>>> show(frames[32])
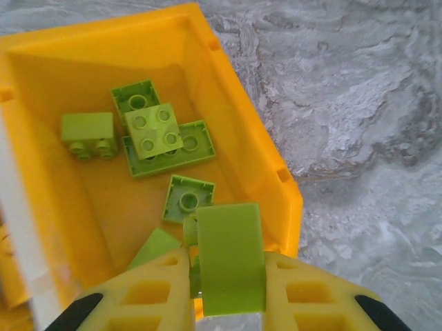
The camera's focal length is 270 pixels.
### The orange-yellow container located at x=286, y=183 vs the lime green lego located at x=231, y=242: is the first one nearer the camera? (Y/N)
N

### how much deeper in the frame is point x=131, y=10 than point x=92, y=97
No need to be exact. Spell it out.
six centimetres

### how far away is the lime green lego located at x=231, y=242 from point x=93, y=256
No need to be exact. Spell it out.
ten centimetres

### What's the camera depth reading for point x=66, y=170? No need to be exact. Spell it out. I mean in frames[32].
sixteen centimetres

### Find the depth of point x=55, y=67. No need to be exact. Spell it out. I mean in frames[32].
sixteen centimetres

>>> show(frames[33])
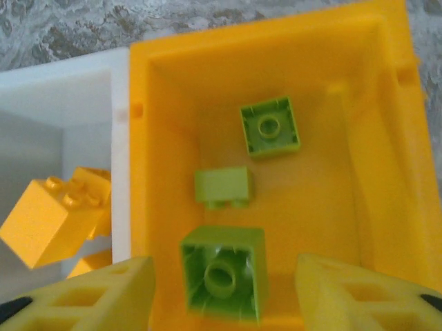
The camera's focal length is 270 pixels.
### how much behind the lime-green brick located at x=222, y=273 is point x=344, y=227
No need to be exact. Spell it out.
four centimetres

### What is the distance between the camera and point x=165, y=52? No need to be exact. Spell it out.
twelve centimetres

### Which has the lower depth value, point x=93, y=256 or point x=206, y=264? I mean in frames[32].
point x=206, y=264

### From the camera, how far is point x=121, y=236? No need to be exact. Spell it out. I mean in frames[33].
twelve centimetres

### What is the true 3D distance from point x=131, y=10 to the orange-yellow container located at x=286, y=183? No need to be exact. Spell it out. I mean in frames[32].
twenty-two centimetres

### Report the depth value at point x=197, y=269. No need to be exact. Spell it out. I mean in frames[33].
twelve centimetres

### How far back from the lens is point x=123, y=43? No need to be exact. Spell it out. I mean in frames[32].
sixteen centimetres

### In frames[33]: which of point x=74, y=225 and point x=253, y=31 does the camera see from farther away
point x=74, y=225

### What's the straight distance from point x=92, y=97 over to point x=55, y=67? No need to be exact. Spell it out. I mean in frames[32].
four centimetres

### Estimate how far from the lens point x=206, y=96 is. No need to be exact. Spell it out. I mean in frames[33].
seventeen centimetres

